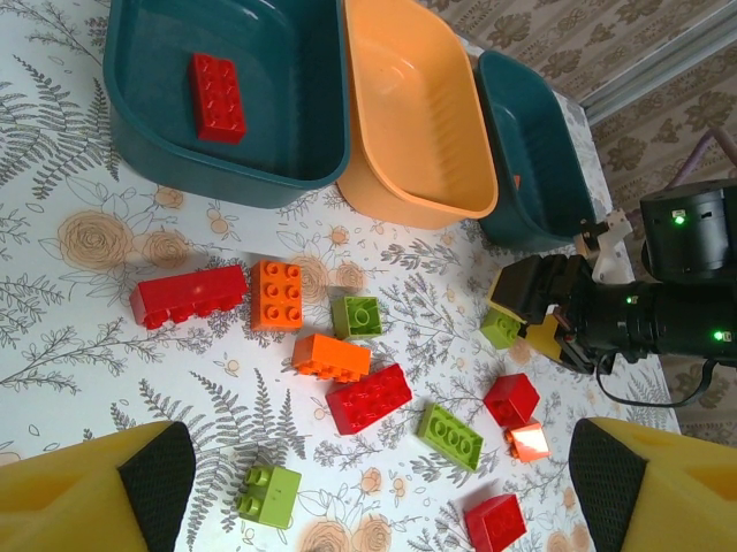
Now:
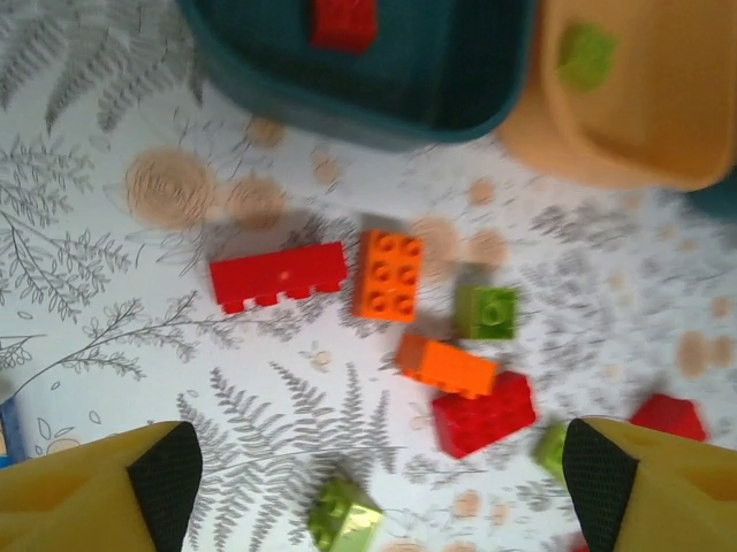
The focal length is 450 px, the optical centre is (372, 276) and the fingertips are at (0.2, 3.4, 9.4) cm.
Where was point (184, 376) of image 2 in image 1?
[116, 388]
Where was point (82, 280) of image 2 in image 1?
[21, 313]
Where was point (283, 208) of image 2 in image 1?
[189, 252]
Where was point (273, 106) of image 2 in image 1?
[175, 175]
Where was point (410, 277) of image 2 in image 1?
[295, 292]
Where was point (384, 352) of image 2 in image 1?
[282, 357]
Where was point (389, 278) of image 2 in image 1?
[279, 293]
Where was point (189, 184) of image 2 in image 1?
[111, 236]
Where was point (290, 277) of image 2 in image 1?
[202, 291]
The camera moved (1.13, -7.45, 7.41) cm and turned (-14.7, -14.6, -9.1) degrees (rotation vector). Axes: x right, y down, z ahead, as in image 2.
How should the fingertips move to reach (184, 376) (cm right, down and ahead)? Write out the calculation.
In image 1: (116, 388)
Lens distortion: small
Corrected for the turn = (116, 388) rotated by (14.7, 14.6, 9.1) degrees = (251, 237)
Shift in y = 237 - 376 = -139 px
Pixels from centre = 237 - 276 = -39 px
Depth = (focal length * move down - pixels from centre * move ahead) / shift = (450 * (-7.45) - (-39) * 7.41) / (-139) = (-3352.5 - (-288.99)) / (-139) = -3063.51 / (-139) = 22.0 cm
Right of the camera = (x - centre x) * depth / focal length = (184 - 372) * 22.0 / 450 = -9.2 cm
Down from the camera = (y - centre y) * depth / focal length = (376 - 276) * 22.0 / 450 = 4.9 cm
Offset = (right, down, depth) - fingertips = (-9.2, 4.9, 22.0) - (0.2, 3.4, 9.4) = (-9.4, 1.5, 12.6) cm
If I closed now, would that point be between the fingertips? no
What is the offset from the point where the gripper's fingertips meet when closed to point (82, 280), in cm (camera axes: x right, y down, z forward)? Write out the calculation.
In image 1: (21, 313)
Lens distortion: small
Corrected for the turn = (21, 313) rotated by (14.7, 14.6, 9.1) degrees = (179, 158)
Shift in y = 158 - 280 = -122 px
Pixels from centre = 158 - 276 = -118 px
Depth = (focal length * move down - pixels from centre * move ahead) / shift = (450 * (-7.45) - (-118) * 7.41) / (-122) = (-3352.5 - (-874.38)) / (-122) = -2478.12 / (-122) = 20.3 cm
Right of the camera = (x - centre x) * depth / focal length = (82 - 372) * 20.3 / 450 = -13.1 cm
Down from the camera = (y - centre y) * depth / focal length = (280 - 276) * 20.3 / 450 = 0.2 cm
Offset = (right, down, depth) - fingertips = (-13.1, 0.2, 20.3) - (0.2, 3.4, 9.4) = (-13.3, -3.2, 10.9) cm
If I closed now, would that point be between the fingertips? no
